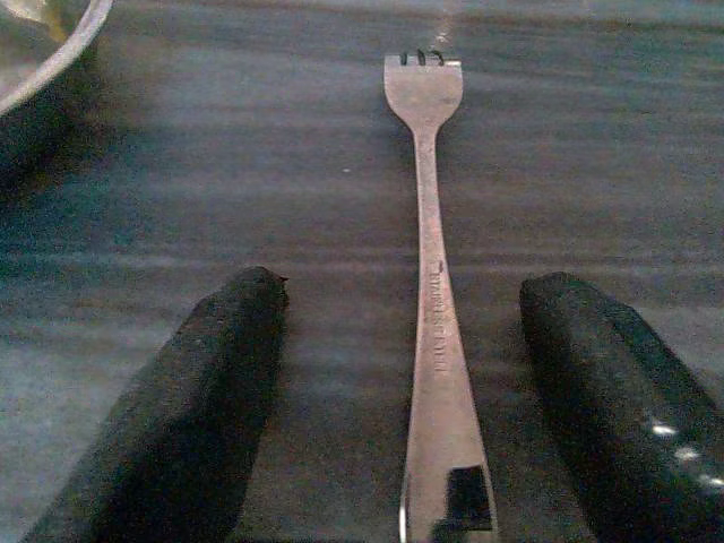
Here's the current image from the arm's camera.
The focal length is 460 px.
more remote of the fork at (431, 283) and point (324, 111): Point (324, 111)
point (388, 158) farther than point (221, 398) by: 0.058 m
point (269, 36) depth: 0.155 m
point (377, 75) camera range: 0.145 m
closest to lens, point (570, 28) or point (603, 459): Point (603, 459)
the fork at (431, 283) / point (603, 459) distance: 0.048 m
